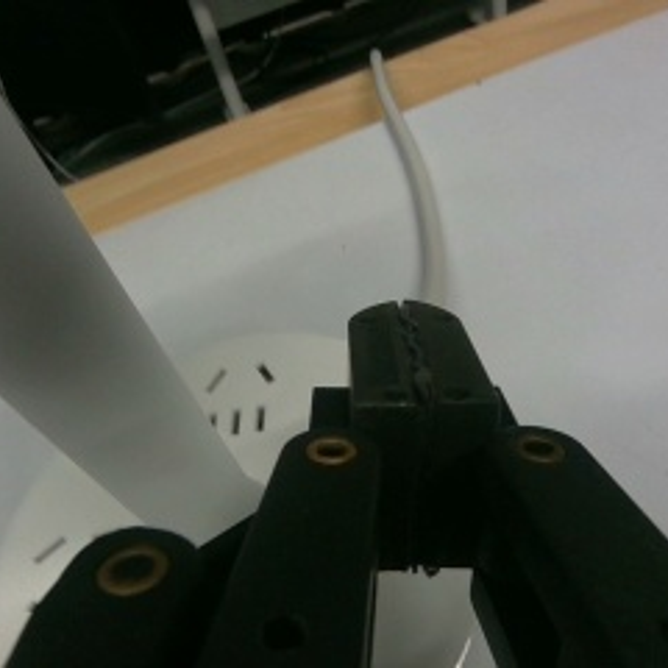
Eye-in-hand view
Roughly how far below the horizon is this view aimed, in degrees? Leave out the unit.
47
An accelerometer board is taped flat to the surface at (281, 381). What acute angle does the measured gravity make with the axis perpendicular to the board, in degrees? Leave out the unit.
3
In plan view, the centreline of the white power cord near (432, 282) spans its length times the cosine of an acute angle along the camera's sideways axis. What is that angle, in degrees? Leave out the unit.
87
